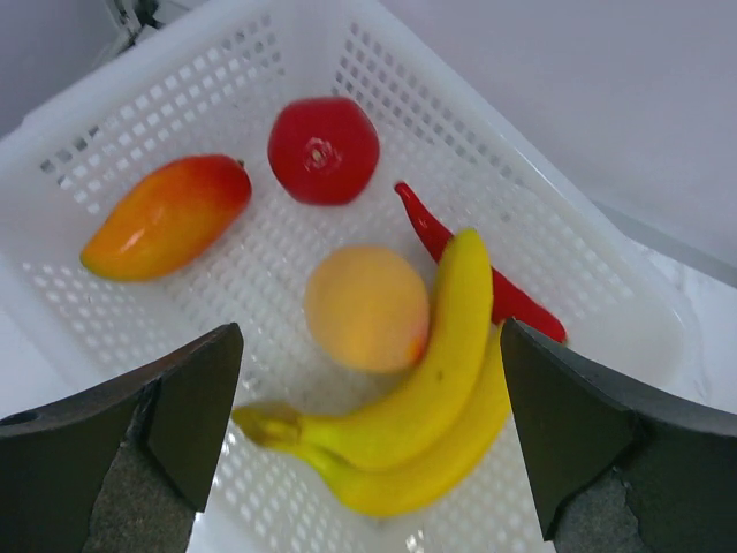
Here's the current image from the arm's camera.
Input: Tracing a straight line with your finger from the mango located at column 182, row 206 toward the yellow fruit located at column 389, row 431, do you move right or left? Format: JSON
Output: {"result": "right"}
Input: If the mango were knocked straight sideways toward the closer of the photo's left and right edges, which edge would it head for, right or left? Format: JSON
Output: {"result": "left"}
